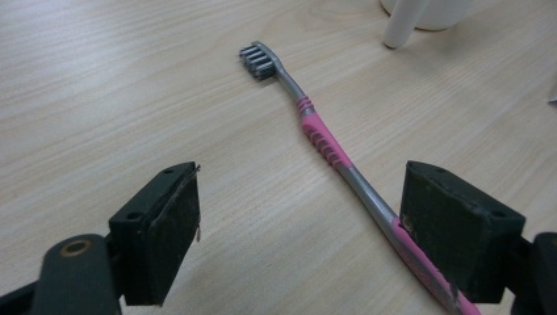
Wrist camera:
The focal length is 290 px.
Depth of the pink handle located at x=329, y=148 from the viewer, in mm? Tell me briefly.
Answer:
Along the camera's viewing axis, the pink handle located at x=329, y=148 is 151 millimeters out.
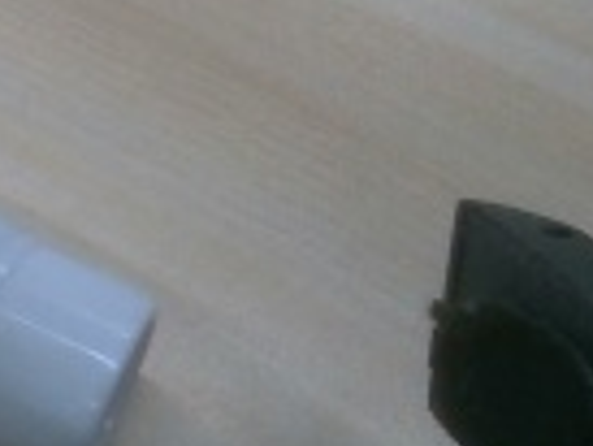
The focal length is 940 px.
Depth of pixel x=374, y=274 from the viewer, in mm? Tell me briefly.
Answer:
Along the camera's viewing axis, pixel x=374, y=274 is 147 millimeters out.
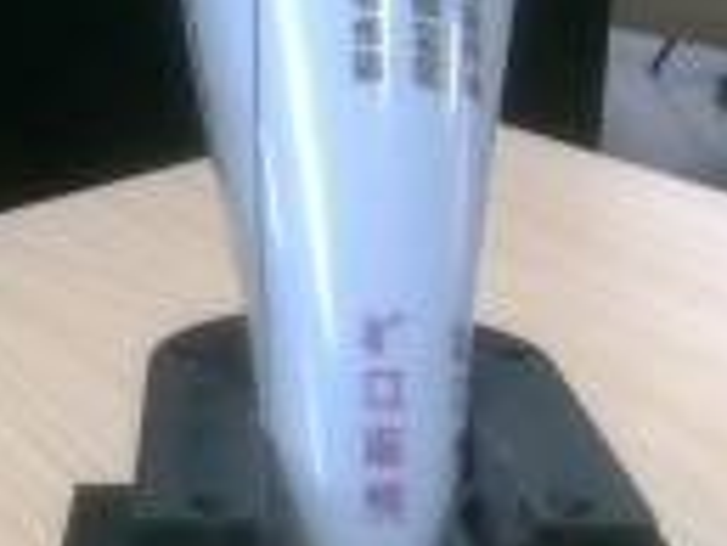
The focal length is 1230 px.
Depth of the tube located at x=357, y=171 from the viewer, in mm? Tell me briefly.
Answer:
Along the camera's viewing axis, the tube located at x=357, y=171 is 91 millimeters out.
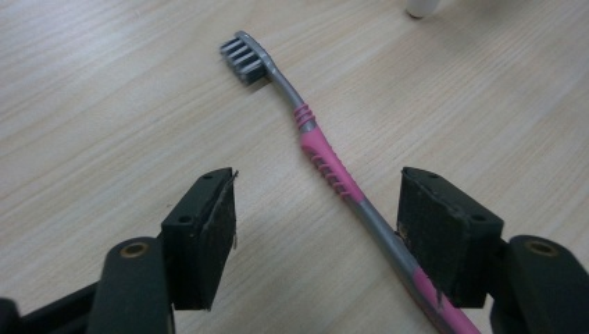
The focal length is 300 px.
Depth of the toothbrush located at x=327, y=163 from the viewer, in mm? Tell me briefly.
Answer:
Along the camera's viewing axis, the toothbrush located at x=327, y=163 is 130 millimeters out.
